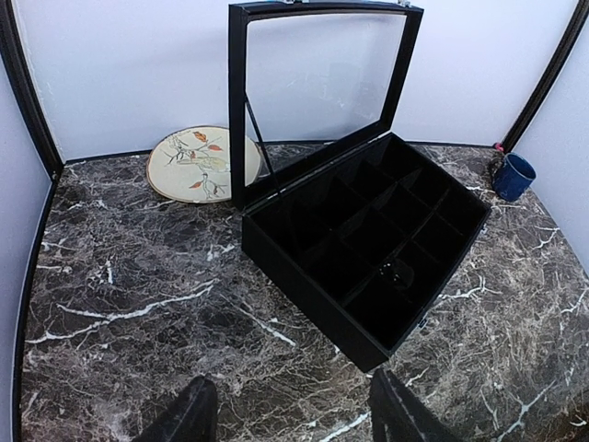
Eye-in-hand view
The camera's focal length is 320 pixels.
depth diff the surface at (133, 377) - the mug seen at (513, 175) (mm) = -260
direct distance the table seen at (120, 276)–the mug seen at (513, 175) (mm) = 777
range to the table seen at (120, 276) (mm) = 391
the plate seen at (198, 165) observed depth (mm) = 528
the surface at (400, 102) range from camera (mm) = 626
